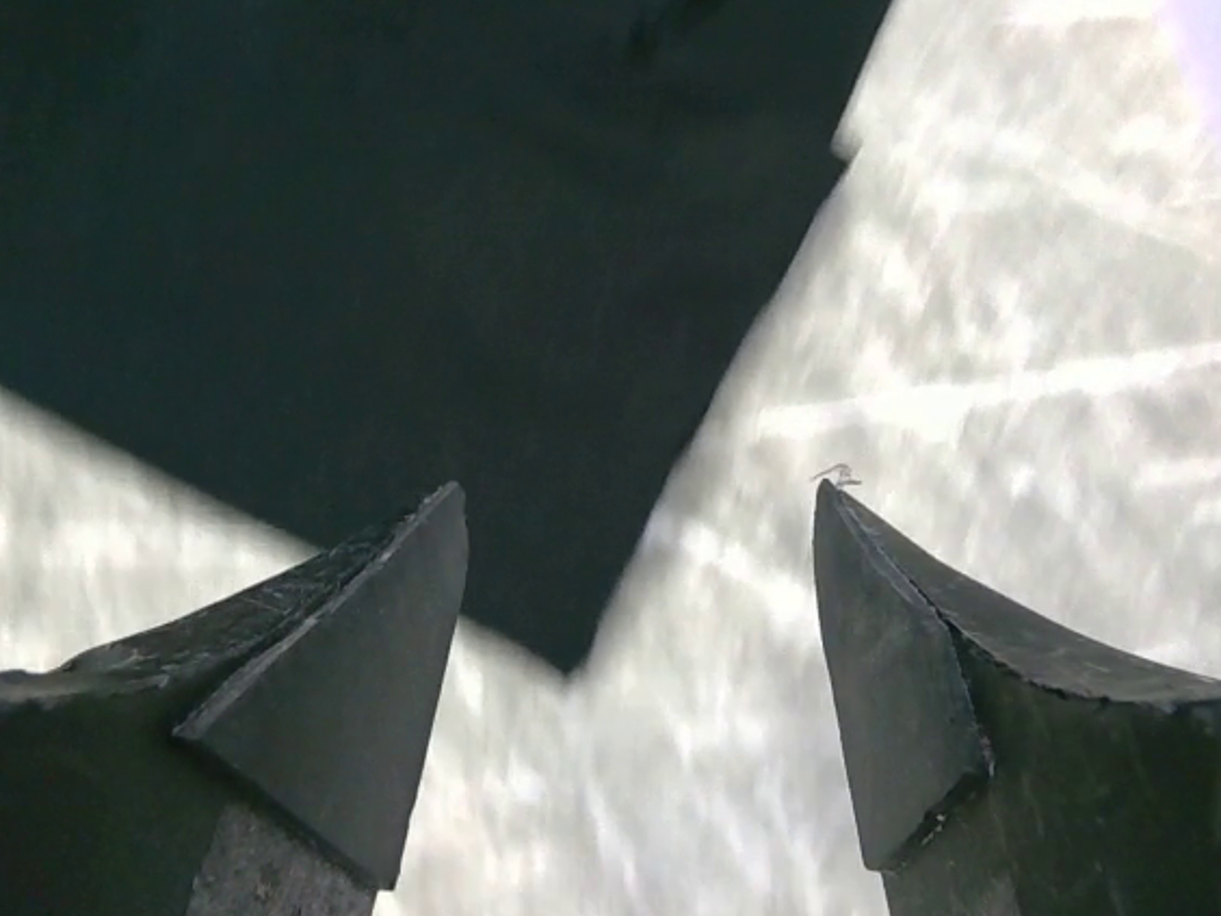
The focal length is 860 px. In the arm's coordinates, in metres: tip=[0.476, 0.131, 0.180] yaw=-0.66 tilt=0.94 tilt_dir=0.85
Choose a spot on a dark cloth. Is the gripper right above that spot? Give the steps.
Dark cloth: at (369, 195)
Spot straight below the gripper: (622, 480)
Gap right in the picture: about -0.093 m
Gap up in the picture: about 0.103 m
Picture right, in the arm's axes = (cos(yaw), sin(yaw)) = (cos(-0.66), sin(-0.66)) = (0.790, -0.613)
Picture up, in the arm's axes = (-sin(yaw), cos(yaw)) = (0.613, 0.790)
Move = gap right * picture right + gap up * picture up = -0.093 * (0.790, -0.613) + 0.103 * (0.613, 0.790) = (-0.010, 0.138) m
Target = tip + move = (0.476, 0.131) + (-0.010, 0.138) = (0.466, 0.269) m
Distance to move = sqrt((-0.010)^2 + 0.138^2) = 0.138 m
Lined up (within 0.02 m)? 0.138 >= 0.02, so no
